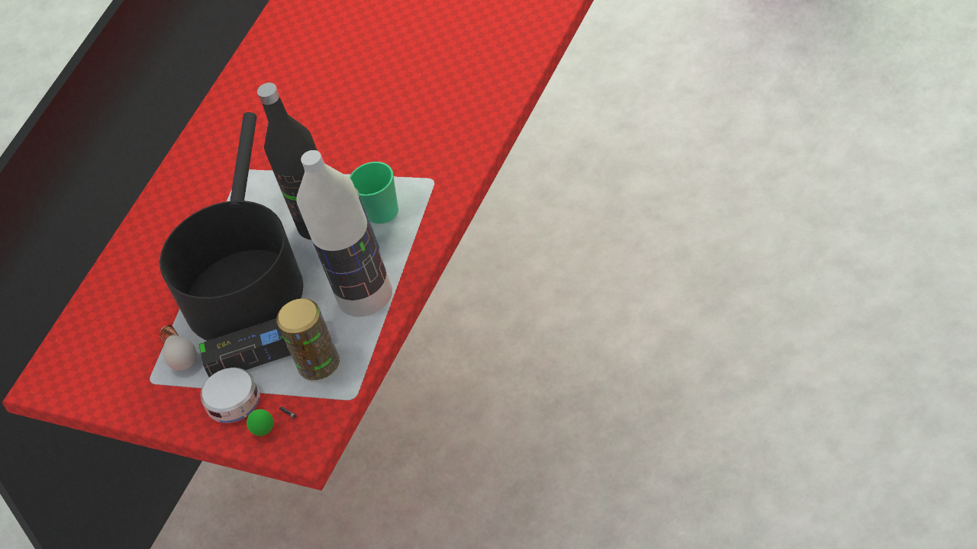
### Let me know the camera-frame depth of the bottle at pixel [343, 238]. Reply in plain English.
11.4 ft.

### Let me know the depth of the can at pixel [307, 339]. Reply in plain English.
11.4 ft.

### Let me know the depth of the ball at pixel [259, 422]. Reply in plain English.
11.3 ft.

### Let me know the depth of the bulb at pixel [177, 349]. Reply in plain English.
11.7 ft.

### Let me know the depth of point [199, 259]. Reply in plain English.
12.2 ft.

